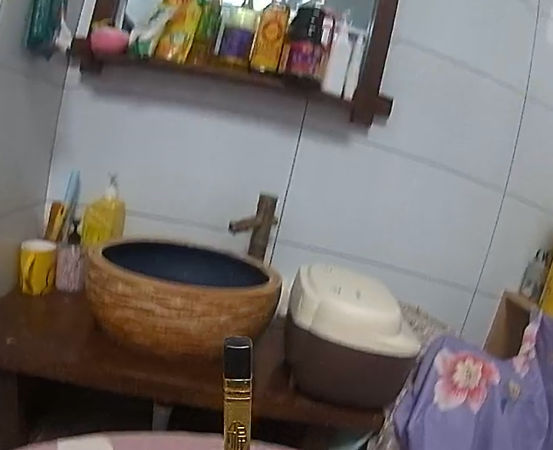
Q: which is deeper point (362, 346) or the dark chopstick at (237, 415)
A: Point (362, 346).
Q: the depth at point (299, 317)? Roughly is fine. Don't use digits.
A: Seventy-six centimetres.
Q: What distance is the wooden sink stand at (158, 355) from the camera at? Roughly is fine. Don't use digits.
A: Seventy-seven centimetres.
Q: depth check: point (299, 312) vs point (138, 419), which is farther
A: Point (138, 419).
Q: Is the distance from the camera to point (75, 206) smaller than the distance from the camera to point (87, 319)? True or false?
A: False.
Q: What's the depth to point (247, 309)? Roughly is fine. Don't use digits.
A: Seventy-nine centimetres.
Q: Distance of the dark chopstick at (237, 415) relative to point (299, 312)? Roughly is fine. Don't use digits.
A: Sixty-seven centimetres.
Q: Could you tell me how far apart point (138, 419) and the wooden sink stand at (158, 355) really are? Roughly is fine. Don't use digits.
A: Twenty-four centimetres.
